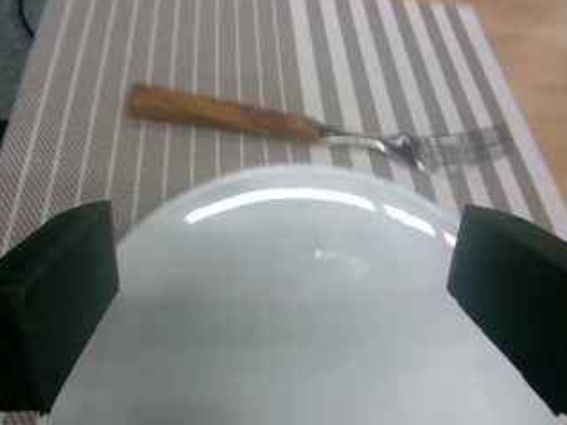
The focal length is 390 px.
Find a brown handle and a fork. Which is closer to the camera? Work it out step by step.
Brown handle: at (157, 103), depth ≈ 19.4 cm
Fork: at (438, 153), depth ≈ 22.6 cm
Depths: 19.4 < 22.6
Closer: brown handle
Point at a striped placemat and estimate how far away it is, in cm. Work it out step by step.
Pixel: (377, 63)
Edges: (5, 138), (517, 108)
Size in the image = √((517 − 5)² + (138 − 108)²) = 513 px
Actual size ≈ 30.6 cm
Distance from the camera = focal length × actual size / size in the image = 390 × 30.6 / 513 = 23.3 cm
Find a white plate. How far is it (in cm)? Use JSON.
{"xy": [286, 321], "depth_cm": 16.5}
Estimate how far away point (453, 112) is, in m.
0.24
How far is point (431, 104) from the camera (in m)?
0.24
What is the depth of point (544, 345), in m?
0.07
